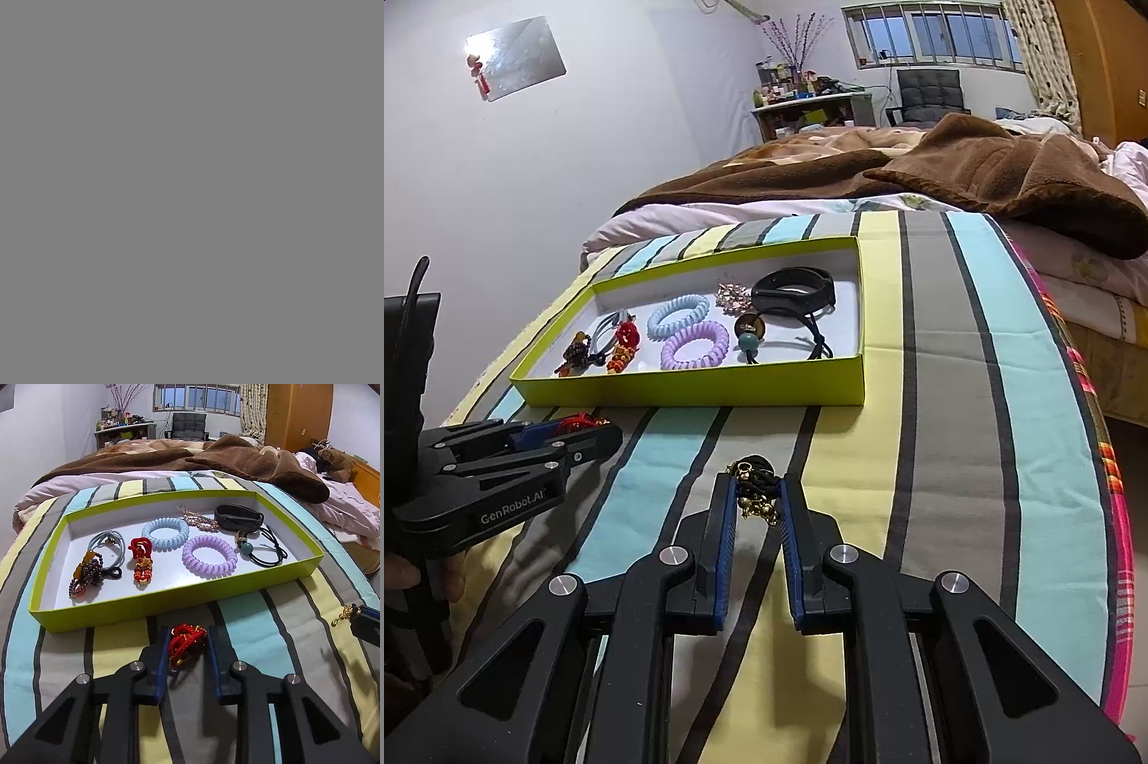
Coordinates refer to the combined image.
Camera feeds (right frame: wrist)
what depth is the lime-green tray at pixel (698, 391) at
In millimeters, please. 203 mm
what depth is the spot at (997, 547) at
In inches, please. 4.4 in
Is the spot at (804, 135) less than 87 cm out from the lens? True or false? False
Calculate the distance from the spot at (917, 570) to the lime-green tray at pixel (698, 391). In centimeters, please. 14.6 cm
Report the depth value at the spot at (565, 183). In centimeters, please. 115.3 cm
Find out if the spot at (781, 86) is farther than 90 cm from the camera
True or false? True
